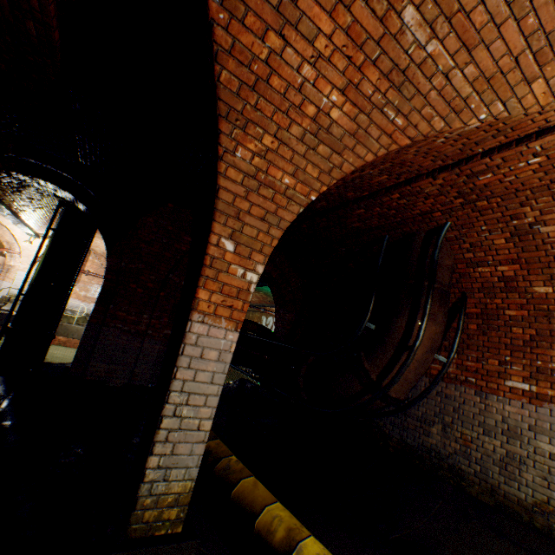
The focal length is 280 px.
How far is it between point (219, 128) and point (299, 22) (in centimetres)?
88

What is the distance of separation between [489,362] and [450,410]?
1.08m

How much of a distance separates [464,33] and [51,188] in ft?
24.2

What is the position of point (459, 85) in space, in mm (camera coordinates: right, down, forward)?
(1497, -1583, 2287)

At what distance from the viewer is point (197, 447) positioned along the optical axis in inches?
88.3

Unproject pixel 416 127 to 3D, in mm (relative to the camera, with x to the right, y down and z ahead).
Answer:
(1265, -1367, 2521)

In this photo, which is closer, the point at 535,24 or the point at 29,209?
the point at 535,24

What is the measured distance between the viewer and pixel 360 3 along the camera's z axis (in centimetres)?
186

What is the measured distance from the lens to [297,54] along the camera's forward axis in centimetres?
201

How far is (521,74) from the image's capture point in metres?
2.21

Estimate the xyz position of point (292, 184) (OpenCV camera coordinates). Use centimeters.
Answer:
(14, -85, 253)

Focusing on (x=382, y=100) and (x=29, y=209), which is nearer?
(x=382, y=100)

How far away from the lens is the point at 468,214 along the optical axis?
4.18 metres

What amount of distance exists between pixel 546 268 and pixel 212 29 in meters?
4.99

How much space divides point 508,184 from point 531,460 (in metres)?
3.84

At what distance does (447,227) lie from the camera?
14.7 ft

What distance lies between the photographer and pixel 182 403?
7.20 feet

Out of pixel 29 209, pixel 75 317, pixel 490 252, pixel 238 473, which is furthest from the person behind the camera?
pixel 75 317

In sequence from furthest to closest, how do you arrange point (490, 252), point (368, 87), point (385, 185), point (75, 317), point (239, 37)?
point (75, 317) → point (490, 252) → point (385, 185) → point (368, 87) → point (239, 37)

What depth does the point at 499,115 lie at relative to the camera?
8.19ft

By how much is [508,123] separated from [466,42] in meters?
1.02

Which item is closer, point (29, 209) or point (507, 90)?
point (507, 90)

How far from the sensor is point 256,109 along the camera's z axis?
7.07 feet
